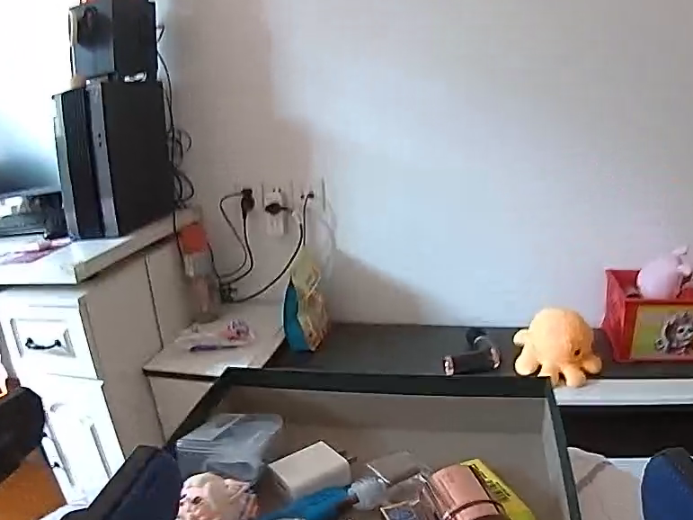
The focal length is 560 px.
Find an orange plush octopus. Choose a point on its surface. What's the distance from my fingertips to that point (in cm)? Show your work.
Where the fingertips would meet: at (411, 449), depth ≈ 12.9 cm
Orange plush octopus: at (557, 346), depth ≈ 114.1 cm
Ahead = object depth - fingertip depth = 114.1 - 12.9 = 101.2 cm
Right of the fingertips ≈ 31.7 cm
Down from the fingertips ≈ 7.1 cm
Straight-line distance = √(ahead² + right² + down²) = √(101.2² + 31.7² + 7.1²) = 106.3 cm
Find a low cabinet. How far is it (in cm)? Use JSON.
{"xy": [670, 400], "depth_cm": 105.9}
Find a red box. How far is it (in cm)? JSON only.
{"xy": [674, 315], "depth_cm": 117.1}
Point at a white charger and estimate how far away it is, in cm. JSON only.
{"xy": [310, 470], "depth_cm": 38.3}
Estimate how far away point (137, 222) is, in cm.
122.8
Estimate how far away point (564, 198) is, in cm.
132.5
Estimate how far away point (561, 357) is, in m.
1.142
